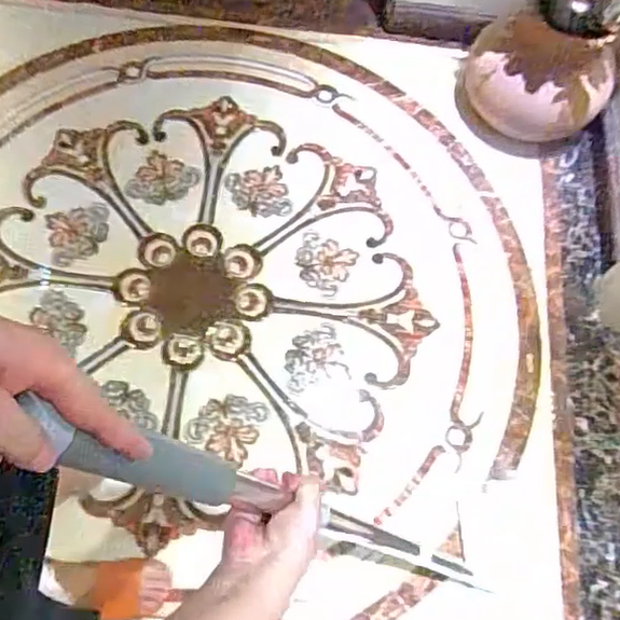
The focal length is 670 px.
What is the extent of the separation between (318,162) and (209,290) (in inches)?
17.14

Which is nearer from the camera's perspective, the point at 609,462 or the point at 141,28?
the point at 609,462

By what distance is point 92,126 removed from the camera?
1620mm

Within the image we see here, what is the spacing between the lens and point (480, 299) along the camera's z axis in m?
1.544

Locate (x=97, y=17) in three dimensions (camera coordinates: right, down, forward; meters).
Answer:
(-0.566, -0.778, 1.752)

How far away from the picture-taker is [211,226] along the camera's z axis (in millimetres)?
1533

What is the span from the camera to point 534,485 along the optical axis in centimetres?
136.7

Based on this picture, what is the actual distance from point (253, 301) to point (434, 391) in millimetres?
430

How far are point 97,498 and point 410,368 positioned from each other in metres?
0.684

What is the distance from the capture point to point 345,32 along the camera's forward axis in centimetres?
189.6

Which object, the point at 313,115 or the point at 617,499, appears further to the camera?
the point at 313,115

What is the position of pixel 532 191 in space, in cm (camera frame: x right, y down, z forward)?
(54.9, -29.6, 171.5)

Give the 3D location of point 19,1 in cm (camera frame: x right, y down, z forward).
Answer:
(-76.2, -81.0, 171.6)

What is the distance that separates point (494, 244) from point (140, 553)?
1.026 meters

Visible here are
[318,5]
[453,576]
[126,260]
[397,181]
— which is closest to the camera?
[453,576]

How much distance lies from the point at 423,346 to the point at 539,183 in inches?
22.16

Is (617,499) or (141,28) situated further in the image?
(141,28)

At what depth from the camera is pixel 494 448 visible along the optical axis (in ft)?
4.601

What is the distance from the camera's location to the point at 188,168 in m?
1.601

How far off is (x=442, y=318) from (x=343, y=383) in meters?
0.271

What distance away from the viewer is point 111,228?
1513 mm

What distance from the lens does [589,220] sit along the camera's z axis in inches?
64.12

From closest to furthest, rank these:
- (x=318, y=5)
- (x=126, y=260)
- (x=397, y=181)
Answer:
(x=126, y=260) < (x=397, y=181) < (x=318, y=5)
